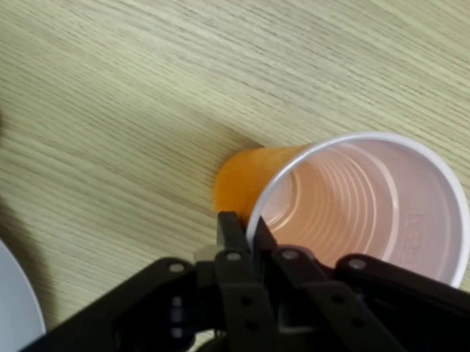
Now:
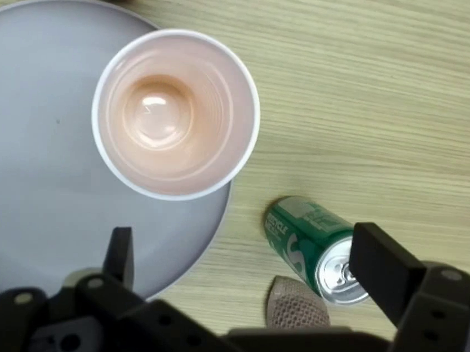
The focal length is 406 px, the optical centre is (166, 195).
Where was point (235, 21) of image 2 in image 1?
[85, 220]
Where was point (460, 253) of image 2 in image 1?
out of view
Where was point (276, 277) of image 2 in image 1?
out of view
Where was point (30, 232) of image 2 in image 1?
out of view
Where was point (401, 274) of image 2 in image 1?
on the gripper
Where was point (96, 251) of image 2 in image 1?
out of view
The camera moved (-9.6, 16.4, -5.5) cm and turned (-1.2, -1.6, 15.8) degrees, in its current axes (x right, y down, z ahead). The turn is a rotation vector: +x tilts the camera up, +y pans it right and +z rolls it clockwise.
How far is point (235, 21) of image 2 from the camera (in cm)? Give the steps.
Match in image 1: (85, 220)
Lens distortion: small
Without the rotation = (85, 220) rotated by (1.2, 1.6, -15.8) degrees = (105, 231)
Parallax in y = 231 - 21 = 210 px
Pixels from centre = 231 - 195 = 36 px
Depth = (focal length * move down - pixels from centre * move ahead) / parallax = (406 * 16.4 - 36 * (-5.5)) / 210 = (6658.4 - (-198)) / 210 = 6856.4 / 210 = 32.6 cm
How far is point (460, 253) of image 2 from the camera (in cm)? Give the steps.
Match in image 1: out of view, so can't triangulate
Estimated depth ~ 41.4 cm
